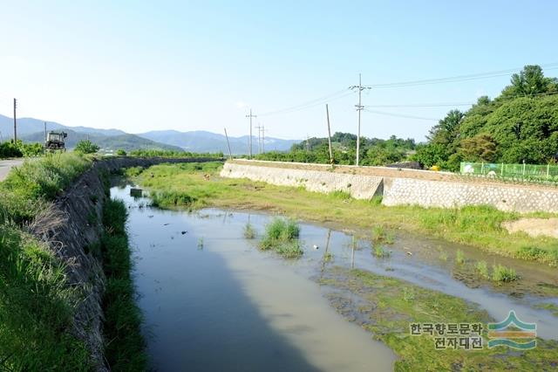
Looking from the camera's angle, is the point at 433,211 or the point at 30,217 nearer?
the point at 30,217

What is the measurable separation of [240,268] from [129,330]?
6.19 metres

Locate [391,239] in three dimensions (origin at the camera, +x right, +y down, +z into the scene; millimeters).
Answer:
(5096, 2439, 16953)

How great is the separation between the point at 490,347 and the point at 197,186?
100 ft

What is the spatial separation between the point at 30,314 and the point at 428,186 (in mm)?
22800

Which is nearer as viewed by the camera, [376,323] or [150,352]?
[150,352]

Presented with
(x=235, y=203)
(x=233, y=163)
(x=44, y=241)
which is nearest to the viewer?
(x=44, y=241)

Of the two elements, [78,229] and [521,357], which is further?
[78,229]

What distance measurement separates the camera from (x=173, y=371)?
23.6 feet

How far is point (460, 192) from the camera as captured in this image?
70.5 ft

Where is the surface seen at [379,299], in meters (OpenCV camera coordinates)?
(2.87, 3.22, 10.62)

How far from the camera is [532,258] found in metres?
14.1

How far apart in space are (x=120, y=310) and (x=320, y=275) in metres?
6.76

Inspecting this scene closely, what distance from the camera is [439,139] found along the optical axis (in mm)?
56281

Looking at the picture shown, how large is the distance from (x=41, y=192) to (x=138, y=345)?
197 inches

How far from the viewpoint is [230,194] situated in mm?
31422

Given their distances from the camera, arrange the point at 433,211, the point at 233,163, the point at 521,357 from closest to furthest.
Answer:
the point at 521,357
the point at 433,211
the point at 233,163

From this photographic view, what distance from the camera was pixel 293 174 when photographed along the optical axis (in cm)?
3738

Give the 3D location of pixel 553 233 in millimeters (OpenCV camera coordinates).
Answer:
(11546, 2001, 15695)

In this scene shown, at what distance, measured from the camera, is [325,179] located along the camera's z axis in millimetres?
32625

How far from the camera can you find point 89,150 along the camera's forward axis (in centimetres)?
5516

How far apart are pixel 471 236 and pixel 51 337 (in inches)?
669

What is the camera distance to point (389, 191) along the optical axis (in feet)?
84.3
